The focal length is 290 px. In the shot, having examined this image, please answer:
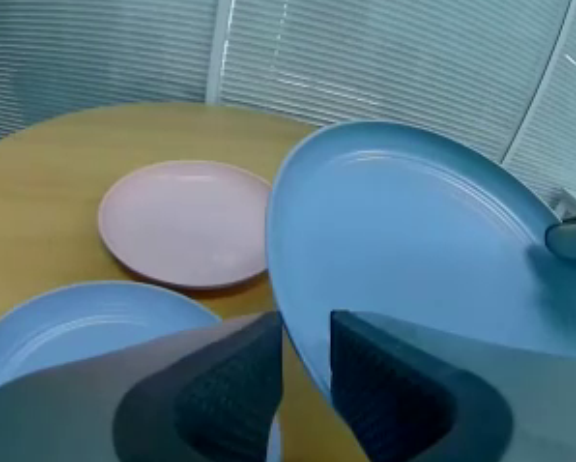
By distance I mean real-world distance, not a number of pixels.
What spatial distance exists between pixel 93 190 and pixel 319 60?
728 mm

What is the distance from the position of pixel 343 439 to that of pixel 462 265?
190mm

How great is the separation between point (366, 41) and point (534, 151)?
869 millimetres

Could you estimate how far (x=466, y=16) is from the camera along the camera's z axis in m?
0.676

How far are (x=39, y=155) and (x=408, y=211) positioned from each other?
0.589 metres

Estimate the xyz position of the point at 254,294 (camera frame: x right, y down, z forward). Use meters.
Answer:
(-0.040, 0.076, 0.348)

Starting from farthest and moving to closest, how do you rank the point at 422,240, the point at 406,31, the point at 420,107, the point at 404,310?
the point at 420,107, the point at 406,31, the point at 422,240, the point at 404,310

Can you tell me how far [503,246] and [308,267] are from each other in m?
0.154

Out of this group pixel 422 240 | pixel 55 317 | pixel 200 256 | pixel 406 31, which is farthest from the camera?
pixel 406 31

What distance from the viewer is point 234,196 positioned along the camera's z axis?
1.512 feet

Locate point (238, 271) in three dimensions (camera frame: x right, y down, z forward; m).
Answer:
(-0.059, 0.049, 0.354)

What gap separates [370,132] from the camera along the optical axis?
0.683 ft

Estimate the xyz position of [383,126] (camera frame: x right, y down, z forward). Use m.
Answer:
(0.075, -0.081, 0.211)

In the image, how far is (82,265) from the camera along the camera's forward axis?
306mm

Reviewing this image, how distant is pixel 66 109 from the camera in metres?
0.887

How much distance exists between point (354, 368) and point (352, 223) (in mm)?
98

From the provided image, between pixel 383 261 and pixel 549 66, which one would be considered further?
pixel 549 66

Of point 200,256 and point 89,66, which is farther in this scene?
point 89,66

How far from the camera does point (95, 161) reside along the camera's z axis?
1.500ft

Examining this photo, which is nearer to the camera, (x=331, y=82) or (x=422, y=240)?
(x=422, y=240)

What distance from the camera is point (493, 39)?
713 mm

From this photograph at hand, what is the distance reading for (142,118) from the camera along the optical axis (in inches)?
24.68

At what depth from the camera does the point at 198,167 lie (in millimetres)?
472
